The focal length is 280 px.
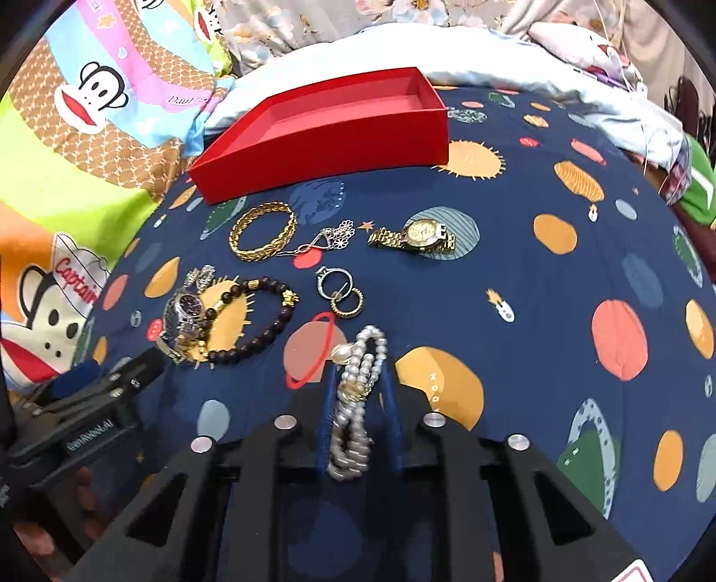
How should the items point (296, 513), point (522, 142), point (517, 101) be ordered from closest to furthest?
1. point (296, 513)
2. point (522, 142)
3. point (517, 101)

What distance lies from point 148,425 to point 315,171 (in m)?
0.237

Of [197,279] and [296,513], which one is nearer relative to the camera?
[296,513]

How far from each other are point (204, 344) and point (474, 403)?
6.21 inches

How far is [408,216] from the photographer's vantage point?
181 millimetres

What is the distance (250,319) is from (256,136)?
12.09 inches

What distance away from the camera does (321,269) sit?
16.2cm

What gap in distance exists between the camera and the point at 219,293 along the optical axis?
0.180 m

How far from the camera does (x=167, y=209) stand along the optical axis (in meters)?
0.297

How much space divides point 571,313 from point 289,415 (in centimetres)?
14.5

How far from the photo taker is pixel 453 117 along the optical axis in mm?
259

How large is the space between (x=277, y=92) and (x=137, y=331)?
45.7 cm

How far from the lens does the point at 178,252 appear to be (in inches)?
8.82

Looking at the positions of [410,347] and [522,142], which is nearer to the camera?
[410,347]

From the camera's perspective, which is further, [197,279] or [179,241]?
[179,241]

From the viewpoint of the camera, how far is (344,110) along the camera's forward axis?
33.1cm

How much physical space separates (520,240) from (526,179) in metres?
0.075

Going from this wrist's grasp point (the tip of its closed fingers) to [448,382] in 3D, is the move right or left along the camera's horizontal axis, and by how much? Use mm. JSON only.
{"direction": "right", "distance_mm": 39}

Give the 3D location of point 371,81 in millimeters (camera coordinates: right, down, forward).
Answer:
(18, -325, 316)

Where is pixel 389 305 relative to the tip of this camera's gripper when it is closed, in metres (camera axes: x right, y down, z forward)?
(0.015, -0.034, 0.017)

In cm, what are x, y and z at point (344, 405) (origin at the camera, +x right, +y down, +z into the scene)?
(-0.6, 4.2, 10.8)

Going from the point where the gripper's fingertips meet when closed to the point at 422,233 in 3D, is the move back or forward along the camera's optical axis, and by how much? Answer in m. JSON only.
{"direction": "forward", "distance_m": 0.024}

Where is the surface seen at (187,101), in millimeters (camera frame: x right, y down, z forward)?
(-407, -473, 433)

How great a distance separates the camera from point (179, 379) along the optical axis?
0.148 metres

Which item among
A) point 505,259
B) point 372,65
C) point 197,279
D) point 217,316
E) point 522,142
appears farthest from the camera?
point 372,65

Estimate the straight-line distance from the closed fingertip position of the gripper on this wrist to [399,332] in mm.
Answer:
29

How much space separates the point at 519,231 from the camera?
6.05 inches
